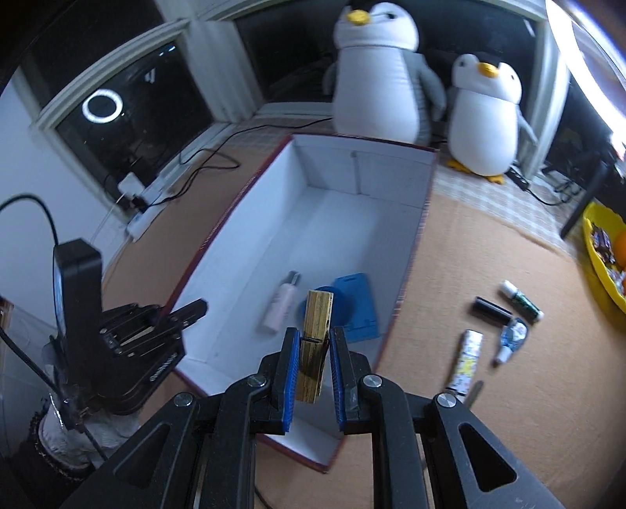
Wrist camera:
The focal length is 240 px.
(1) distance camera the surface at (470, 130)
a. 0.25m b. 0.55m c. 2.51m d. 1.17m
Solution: a
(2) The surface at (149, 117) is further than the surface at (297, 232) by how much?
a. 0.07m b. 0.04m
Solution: a
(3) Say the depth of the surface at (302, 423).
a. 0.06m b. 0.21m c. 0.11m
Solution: b
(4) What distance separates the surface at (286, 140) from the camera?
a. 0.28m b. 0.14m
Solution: a
